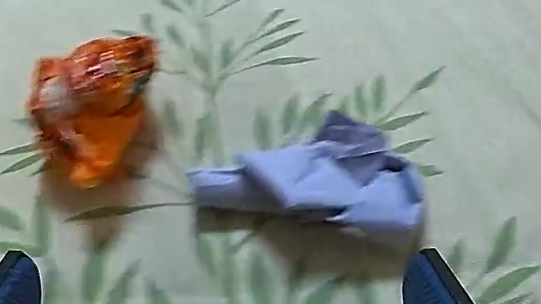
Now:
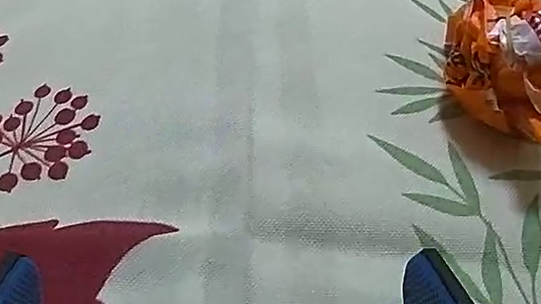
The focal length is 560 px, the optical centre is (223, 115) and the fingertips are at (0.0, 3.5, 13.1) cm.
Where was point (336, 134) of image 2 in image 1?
out of view
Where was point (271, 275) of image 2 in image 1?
out of view
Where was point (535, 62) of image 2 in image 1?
[65, 111]
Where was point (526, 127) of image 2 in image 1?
[76, 171]
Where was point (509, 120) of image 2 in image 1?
[64, 169]
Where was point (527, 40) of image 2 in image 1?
[58, 91]
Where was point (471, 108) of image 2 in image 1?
[56, 158]
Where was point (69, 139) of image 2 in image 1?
out of view
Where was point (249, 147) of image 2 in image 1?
out of view
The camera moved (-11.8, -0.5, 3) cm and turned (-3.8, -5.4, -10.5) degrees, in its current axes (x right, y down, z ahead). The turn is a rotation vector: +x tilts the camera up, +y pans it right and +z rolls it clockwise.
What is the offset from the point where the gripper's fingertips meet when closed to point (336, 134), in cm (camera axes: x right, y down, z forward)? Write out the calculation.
In image 1: out of view, so can't triangulate
Depth by eye: about 16.7 cm
Right of the camera = (x - centre x) * depth / focal length = (336 - 223) * 16.7 / 560 = 3.4 cm
Down from the camera = (y - centre y) * depth / focal length = (134 - 115) * 16.7 / 560 = 0.6 cm
Offset = (right, down, depth) - fingertips = (3.4, 0.6, 16.7) - (0.0, 3.5, 13.1) = (3.4, -2.9, 3.6) cm
Between the fingers? no
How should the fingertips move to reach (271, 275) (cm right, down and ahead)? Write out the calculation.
In image 1: out of view, so can't triangulate
Depth by eye: about 13.6 cm
Right of the camera = (x - centre x) * depth / focal length = (271 - 223) * 13.6 / 560 = 1.2 cm
Down from the camera = (y - centre y) * depth / focal length = (275 - 115) * 13.6 / 560 = 3.9 cm
Offset = (right, down, depth) - fingertips = (1.2, 3.9, 13.6) - (0.0, 3.5, 13.1) = (1.2, 0.4, 0.5) cm
Between the fingers? yes
